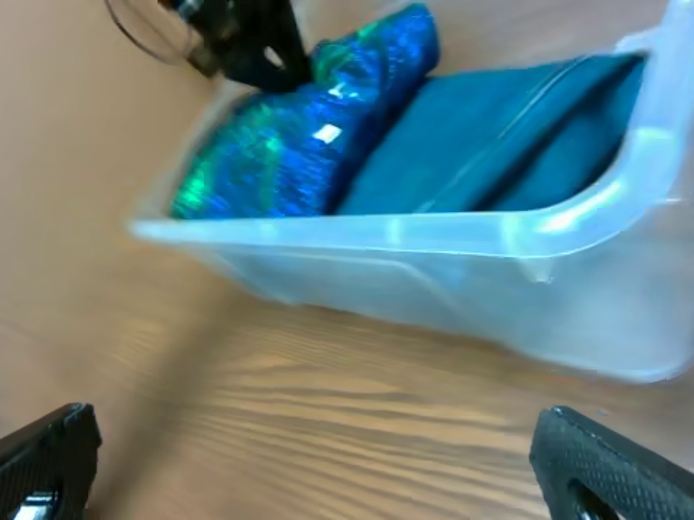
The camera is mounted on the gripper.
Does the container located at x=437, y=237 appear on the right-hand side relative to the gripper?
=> yep
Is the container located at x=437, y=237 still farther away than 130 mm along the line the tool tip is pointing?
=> nope
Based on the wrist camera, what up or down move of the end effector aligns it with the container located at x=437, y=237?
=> Nudge it 16 mm up.
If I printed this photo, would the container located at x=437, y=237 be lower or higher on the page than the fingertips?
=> The container located at x=437, y=237 is higher in the photo.
